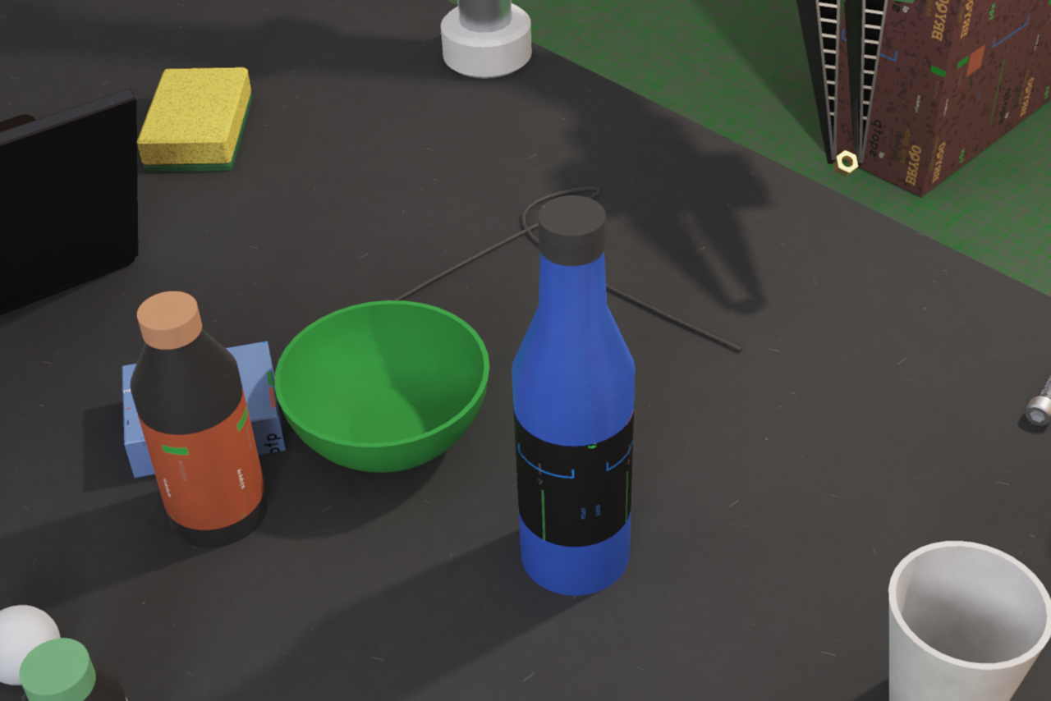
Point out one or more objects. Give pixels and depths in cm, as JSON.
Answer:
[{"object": "bottle", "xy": [196, 425], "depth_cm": 74.2}, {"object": "bowl", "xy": [383, 384], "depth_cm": 88.9}]

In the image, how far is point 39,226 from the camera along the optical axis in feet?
2.904

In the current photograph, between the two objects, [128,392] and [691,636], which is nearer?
[691,636]

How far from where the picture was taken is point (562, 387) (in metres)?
0.676

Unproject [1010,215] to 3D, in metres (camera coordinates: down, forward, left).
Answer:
(-0.192, 2.048, -0.689)

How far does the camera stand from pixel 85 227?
0.918 meters

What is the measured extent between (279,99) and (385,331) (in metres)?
0.340

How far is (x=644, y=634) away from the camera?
2.468 feet

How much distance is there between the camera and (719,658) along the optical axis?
0.740 m

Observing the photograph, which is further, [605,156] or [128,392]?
[605,156]

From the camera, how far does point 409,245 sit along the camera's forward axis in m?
1.003

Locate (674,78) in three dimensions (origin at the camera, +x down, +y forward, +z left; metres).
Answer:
(-0.443, 2.345, -0.242)

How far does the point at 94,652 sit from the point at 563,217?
345mm

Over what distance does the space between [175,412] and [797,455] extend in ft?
1.169

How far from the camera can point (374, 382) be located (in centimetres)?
88.9

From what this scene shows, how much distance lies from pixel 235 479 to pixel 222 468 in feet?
0.047

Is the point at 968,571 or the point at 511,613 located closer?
the point at 968,571

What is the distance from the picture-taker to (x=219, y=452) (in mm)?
761
